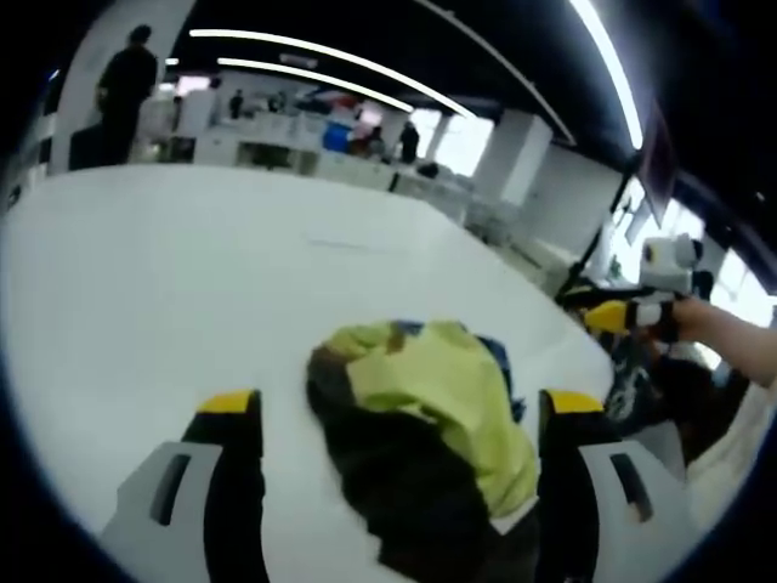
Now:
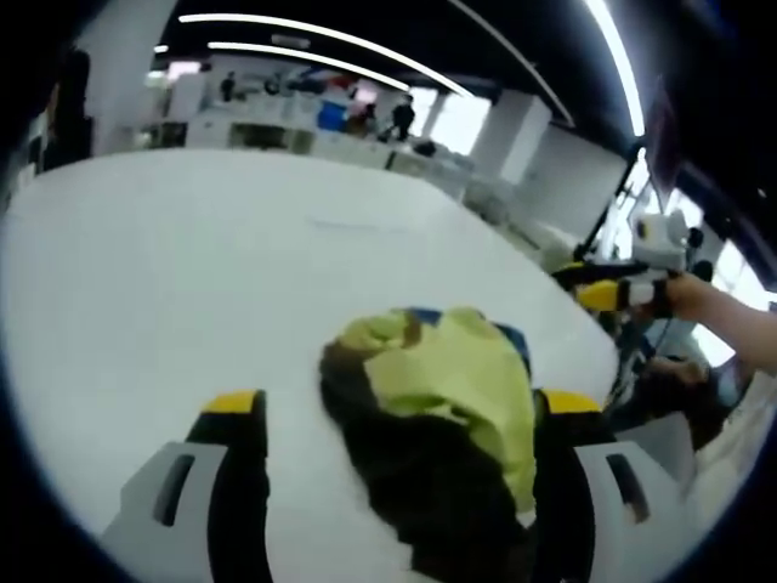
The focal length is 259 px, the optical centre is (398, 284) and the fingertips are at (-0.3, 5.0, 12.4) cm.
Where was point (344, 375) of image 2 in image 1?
[328, 377]
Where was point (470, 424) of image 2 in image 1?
[446, 428]
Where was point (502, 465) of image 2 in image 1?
[475, 469]
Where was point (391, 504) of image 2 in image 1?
[369, 502]
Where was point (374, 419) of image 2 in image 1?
[354, 418]
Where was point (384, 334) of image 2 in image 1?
[368, 342]
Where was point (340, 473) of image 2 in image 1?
[325, 471]
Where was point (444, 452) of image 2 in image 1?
[421, 454]
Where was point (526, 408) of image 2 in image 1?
[502, 416]
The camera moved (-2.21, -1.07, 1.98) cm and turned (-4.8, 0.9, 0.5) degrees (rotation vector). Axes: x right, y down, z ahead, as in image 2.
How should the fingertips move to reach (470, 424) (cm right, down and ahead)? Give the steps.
In image 1: (446, 428)
Lens distortion: too large to triangulate
Depth: about 18.5 cm
Right of the camera: about 6.0 cm
Down from the camera: about 11.5 cm
From the fingertips = (right, down, depth) - fingertips = (6.0, 11.5, 18.5) - (-0.3, 5.0, 12.4) = (6.3, 6.5, 6.1) cm
If I closed now, would that point be between the fingertips? no
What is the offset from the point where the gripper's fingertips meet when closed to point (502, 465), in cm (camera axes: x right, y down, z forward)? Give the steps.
In image 1: (475, 469)
Lens distortion: too large to triangulate
Depth: about 18.1 cm
Right of the camera: about 9.6 cm
Down from the camera: about 16.7 cm
From the fingertips = (right, down, depth) - fingertips = (9.6, 16.7, 18.1) - (-0.3, 5.0, 12.4) = (9.9, 11.7, 5.7) cm
If I closed now, would that point be between the fingertips? no
